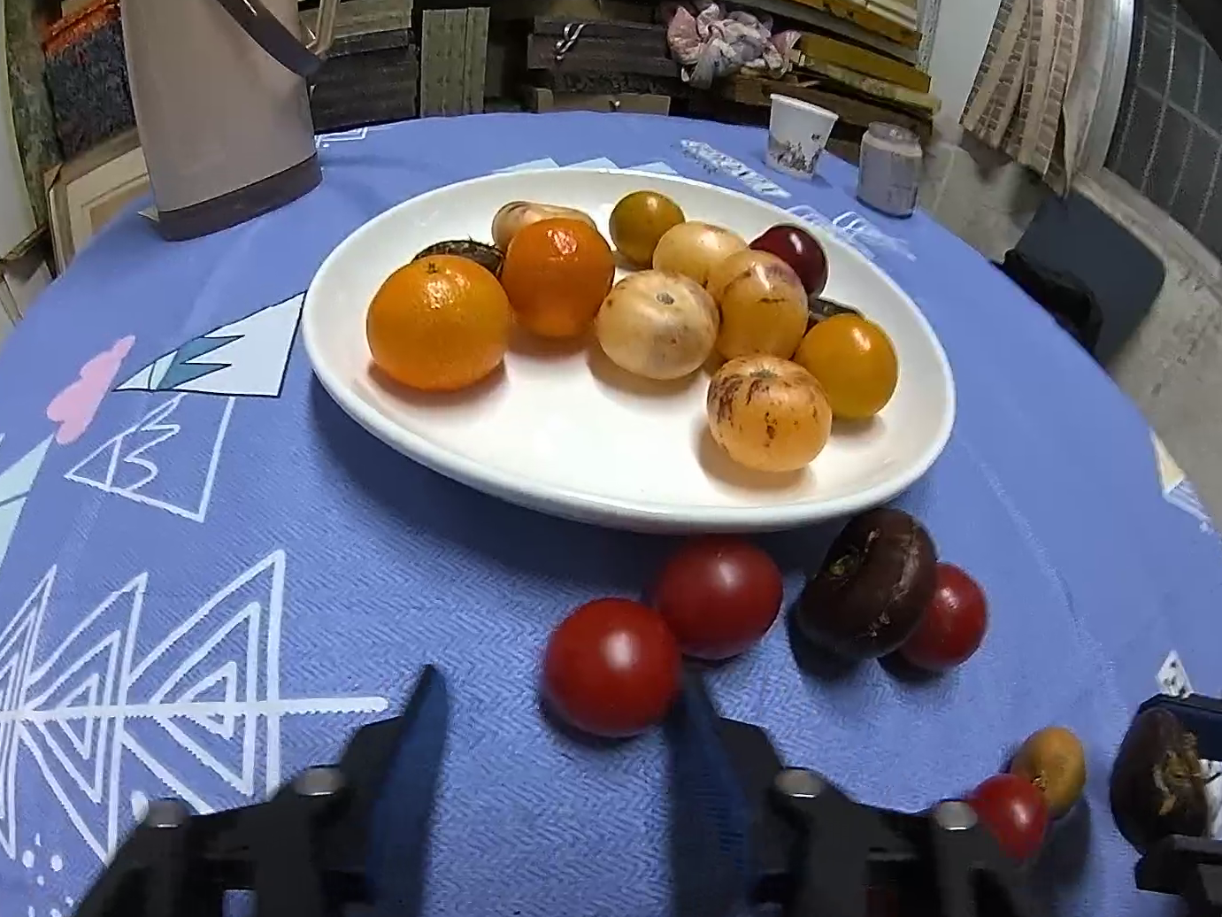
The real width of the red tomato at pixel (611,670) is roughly 29 millimetres.
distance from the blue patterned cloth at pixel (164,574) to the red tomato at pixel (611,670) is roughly 142 millimetres
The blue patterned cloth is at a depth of 140 millimetres.
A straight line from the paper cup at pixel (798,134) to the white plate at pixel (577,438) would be 492 millimetres long.
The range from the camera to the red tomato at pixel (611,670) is 107 millimetres.
